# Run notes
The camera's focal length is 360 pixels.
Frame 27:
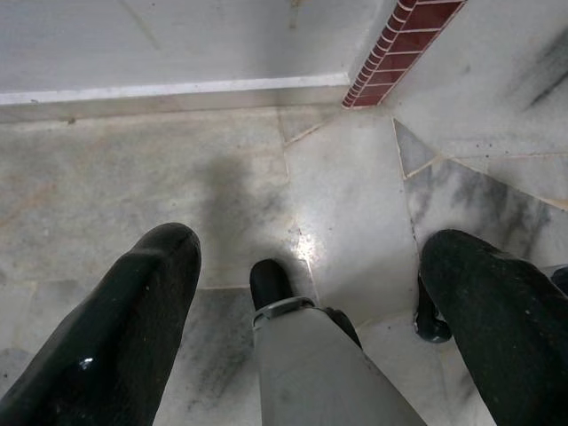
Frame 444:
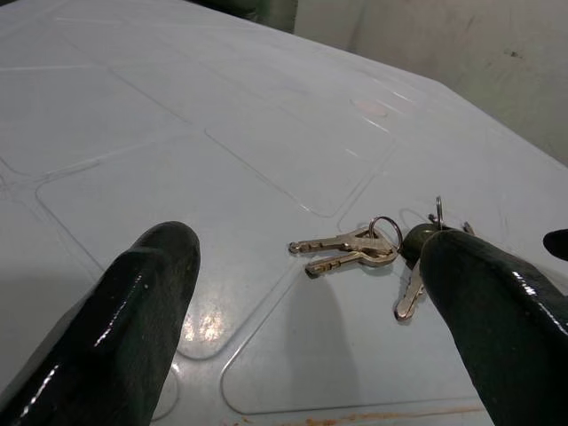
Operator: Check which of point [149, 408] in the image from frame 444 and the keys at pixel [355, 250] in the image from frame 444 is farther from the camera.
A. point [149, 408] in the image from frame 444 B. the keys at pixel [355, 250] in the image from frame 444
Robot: B
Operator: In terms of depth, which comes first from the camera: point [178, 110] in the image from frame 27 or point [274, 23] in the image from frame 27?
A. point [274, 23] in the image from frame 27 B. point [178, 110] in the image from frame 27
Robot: A
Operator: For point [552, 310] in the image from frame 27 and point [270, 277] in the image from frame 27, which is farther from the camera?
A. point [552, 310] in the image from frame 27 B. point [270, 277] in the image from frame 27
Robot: B
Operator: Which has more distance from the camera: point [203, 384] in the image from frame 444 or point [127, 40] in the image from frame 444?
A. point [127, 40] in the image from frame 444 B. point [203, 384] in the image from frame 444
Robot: A
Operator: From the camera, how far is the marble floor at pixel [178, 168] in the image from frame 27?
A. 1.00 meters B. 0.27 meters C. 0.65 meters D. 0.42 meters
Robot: C
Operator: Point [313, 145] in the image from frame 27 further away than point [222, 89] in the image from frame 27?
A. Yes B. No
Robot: A
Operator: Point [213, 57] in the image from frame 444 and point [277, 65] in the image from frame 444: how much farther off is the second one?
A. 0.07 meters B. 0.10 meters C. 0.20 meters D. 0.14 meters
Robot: A
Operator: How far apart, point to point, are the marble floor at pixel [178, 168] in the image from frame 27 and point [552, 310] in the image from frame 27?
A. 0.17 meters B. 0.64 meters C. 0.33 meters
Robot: B
